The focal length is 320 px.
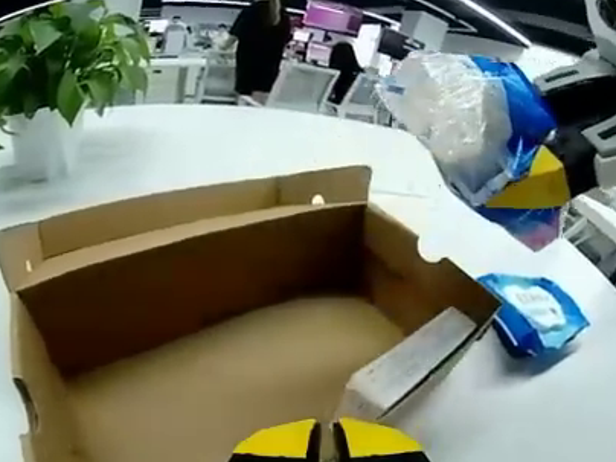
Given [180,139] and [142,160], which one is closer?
[142,160]

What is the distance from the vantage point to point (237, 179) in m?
0.496

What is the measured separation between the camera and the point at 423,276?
25.3cm

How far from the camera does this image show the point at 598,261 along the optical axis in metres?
1.690

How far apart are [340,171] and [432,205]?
1.042 ft

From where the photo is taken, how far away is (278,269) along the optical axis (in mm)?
265

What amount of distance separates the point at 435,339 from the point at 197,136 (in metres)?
0.632

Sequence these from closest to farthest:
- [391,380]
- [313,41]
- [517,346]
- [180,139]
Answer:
[391,380] → [517,346] → [180,139] → [313,41]

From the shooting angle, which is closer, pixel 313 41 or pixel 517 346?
pixel 517 346

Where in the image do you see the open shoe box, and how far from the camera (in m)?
(212,330), 0.243 m

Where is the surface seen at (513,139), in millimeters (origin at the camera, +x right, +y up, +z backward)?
(92, 46, -123)

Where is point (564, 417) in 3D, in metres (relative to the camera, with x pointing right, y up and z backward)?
(0.261, -0.178, -0.206)

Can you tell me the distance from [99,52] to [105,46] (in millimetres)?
17

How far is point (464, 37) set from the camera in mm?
5175

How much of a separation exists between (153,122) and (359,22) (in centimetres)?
305.4

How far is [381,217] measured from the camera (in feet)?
0.908

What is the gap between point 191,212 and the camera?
35.1 centimetres

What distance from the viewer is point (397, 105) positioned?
0.502ft
